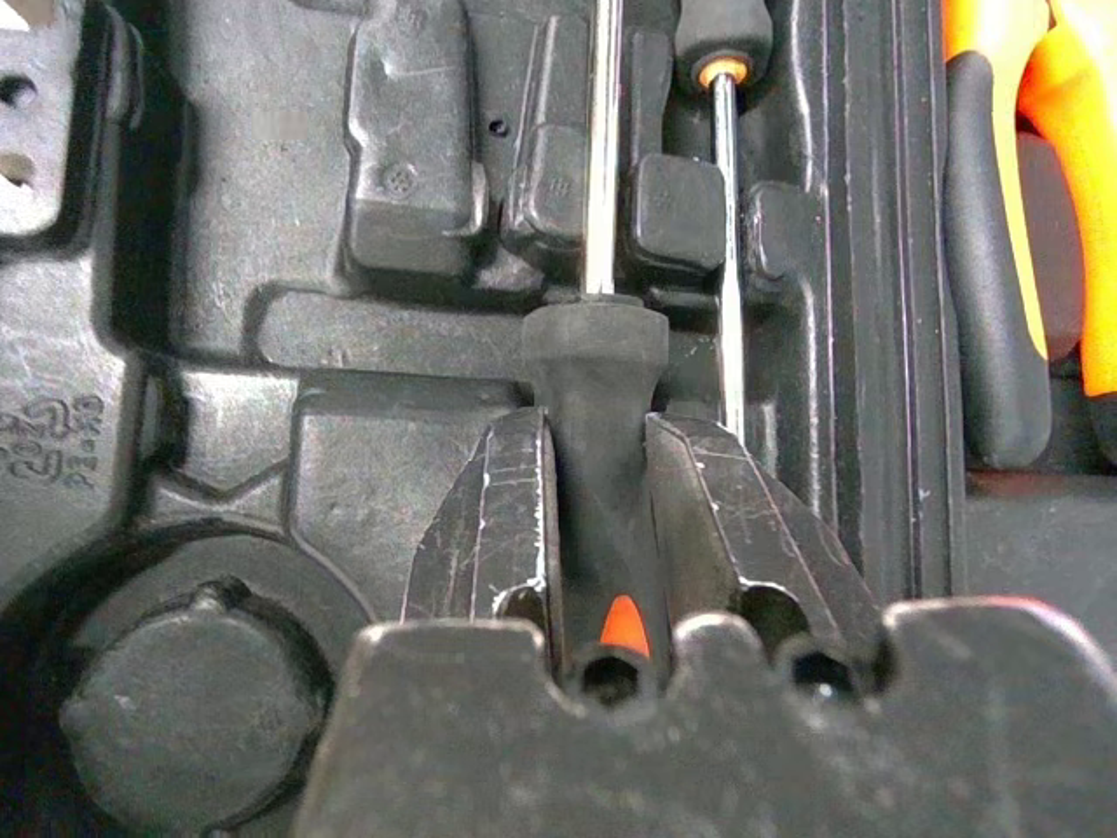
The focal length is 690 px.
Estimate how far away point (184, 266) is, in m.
0.11
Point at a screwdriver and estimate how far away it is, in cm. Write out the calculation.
Position in the image: (596, 350)
Opposite edges: (522, 341), (667, 340)
Size in the image = sqrt((667 - 522)**2 + (341 - 340)**2) = 145 px
True size ~ 2.2 cm
Distance from the camera = focal length * true size / size in the image = 690 * 2.2 / 145 = 10.5 cm
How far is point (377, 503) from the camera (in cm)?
9.8
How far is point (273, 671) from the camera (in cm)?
9.4
